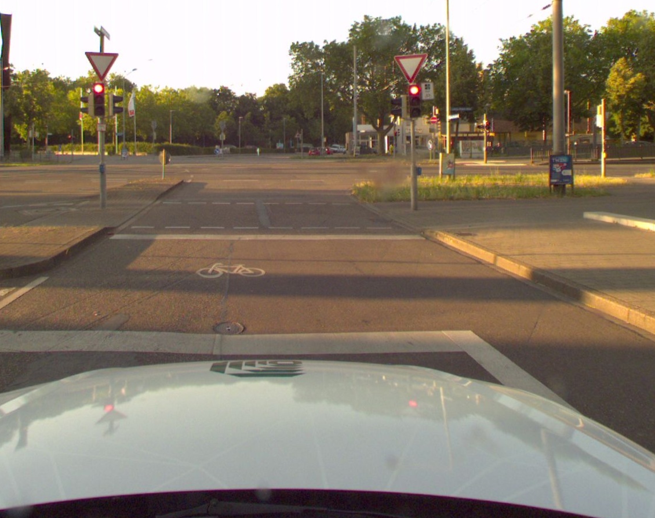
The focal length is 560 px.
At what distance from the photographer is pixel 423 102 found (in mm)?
65125

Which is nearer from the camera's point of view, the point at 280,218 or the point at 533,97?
the point at 280,218

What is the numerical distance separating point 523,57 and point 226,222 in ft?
209

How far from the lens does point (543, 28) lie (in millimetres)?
71096

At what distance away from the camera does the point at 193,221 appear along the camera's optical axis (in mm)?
12060

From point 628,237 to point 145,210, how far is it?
32.8ft

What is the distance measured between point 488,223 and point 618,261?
397cm

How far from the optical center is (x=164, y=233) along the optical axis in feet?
33.3

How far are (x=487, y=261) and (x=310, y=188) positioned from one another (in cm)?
1310

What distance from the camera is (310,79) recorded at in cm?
6358

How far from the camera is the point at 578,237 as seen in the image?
9.57m

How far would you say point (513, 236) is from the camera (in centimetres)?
963

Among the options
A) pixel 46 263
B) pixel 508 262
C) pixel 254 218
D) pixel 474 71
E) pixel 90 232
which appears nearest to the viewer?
pixel 46 263

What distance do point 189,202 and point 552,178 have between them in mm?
10806

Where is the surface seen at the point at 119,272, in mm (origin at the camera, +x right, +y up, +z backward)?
(-2670, -174, -7022)

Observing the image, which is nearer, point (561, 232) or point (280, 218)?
point (561, 232)

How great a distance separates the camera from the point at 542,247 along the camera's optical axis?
8.61 metres

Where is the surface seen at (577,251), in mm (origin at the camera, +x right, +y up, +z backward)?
(3323, 173, -8359)

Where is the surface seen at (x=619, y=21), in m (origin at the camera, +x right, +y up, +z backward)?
(33.50, 27.39, -66.69)

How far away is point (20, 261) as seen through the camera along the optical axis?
22.3ft

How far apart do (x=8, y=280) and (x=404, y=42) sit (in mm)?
64916

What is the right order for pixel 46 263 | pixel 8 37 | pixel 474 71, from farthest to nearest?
pixel 8 37 → pixel 474 71 → pixel 46 263

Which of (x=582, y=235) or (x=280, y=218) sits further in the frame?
(x=280, y=218)
